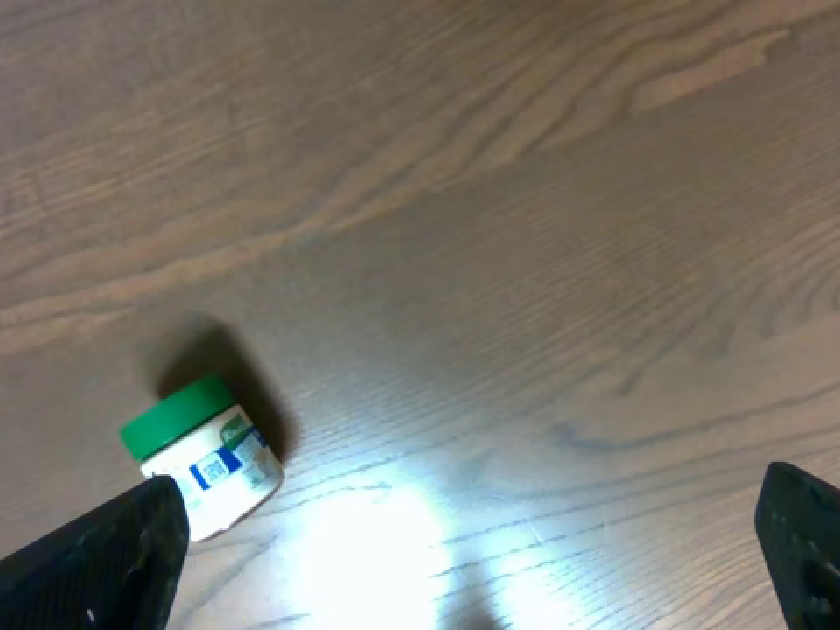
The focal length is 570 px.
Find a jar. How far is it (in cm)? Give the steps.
Location: (195, 443)
Edges: (164, 402), (244, 513)
Apparent span = √((244 − 164)² + (513 − 402)²) = 137 px
Actual span ≈ 8.0 cm
Depth = focal length × actual span / apparent span = 570 × 8.0 / 137 = 33.3 cm
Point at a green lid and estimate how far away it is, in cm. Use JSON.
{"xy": [198, 401], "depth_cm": 33.9}
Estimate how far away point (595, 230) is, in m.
0.39
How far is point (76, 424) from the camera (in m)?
0.39
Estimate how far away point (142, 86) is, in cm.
37.5
